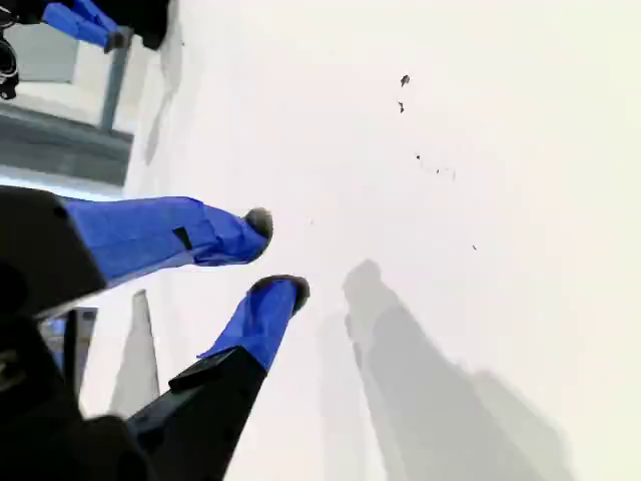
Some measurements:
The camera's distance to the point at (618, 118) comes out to 0.096m.
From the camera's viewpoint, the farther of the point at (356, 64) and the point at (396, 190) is the point at (356, 64).
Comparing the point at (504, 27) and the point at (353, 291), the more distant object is the point at (353, 291).
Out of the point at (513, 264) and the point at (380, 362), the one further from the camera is the point at (380, 362).
